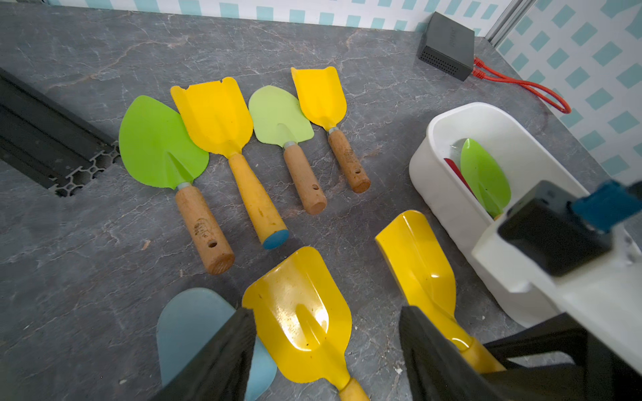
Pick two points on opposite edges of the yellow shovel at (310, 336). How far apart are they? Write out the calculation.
Actual span ≈ 6.9 cm
Opposite edges: (272, 358), (351, 315)
Apparent span = sqrt((351 - 272)^2 + (358 - 315)^2) = 90 px
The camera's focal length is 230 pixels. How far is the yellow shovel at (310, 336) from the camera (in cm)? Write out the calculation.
Depth = focal length * actual span / apparent span = 230 * 6.9 / 90 = 17.6 cm
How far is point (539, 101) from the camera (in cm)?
48.9
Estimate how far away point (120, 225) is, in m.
0.196
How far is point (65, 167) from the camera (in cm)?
18.8
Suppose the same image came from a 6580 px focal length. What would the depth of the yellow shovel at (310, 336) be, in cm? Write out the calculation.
Depth = focal length * actual span / apparent span = 6580 * 6.9 / 90 = 504.5 cm
